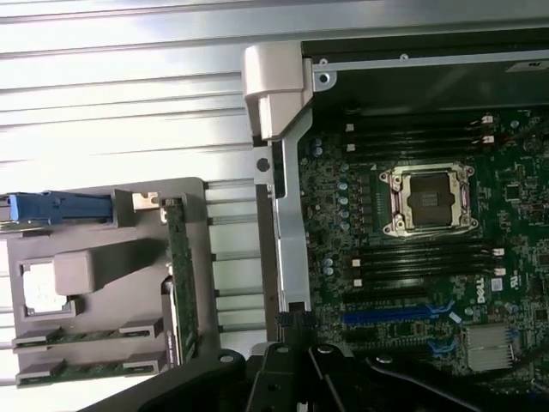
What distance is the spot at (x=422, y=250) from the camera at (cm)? About 35.5 cm from the camera.
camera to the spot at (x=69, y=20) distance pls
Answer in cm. Depth: 37.0 cm.
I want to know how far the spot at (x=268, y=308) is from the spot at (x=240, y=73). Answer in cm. Around 25.7 cm.
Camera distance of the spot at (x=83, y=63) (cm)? It's roughly 37.0 cm from the lens.
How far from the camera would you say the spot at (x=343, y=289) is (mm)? That's 355 mm.
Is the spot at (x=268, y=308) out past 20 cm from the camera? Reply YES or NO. YES
